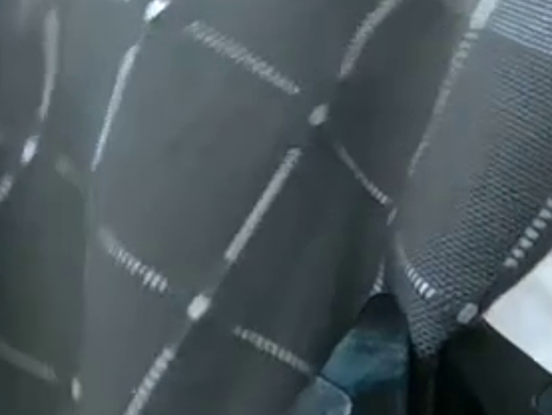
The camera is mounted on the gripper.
Depth reading at pixel (461, 188)? Reply in plain English.
It's roughly 8.7 cm from the lens.

How far is pixel (184, 100) from me, looking through this camera? Reply in plain English.
Looks like 13.8 cm.

Distance of pixel (349, 118) from the lens? Reply in plain English.
Approximately 13.3 cm.

